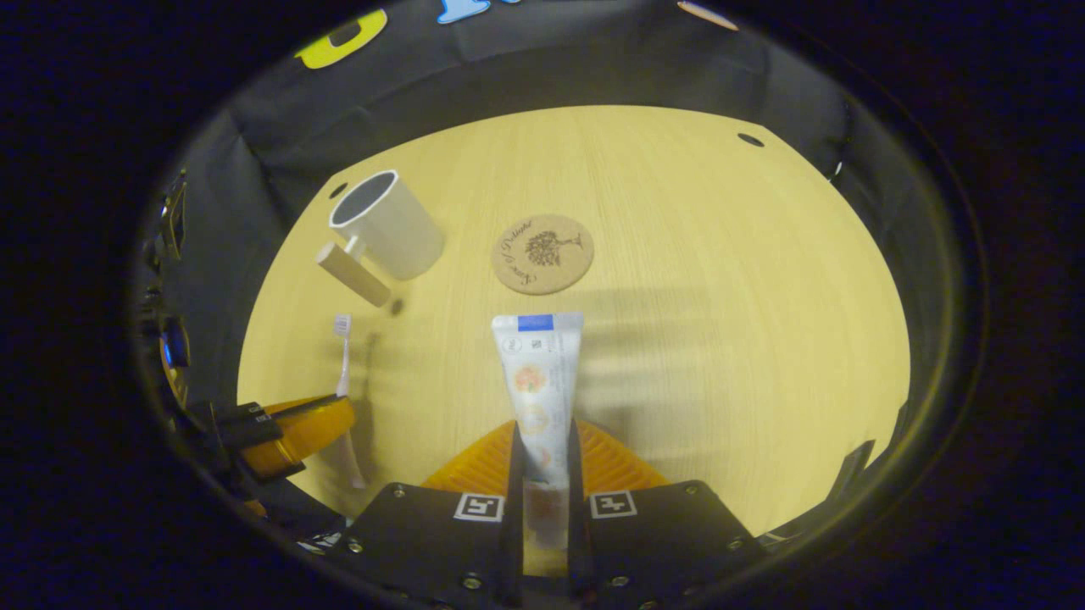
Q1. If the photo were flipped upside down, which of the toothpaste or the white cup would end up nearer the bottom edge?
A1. the white cup

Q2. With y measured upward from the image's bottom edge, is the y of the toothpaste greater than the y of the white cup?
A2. no

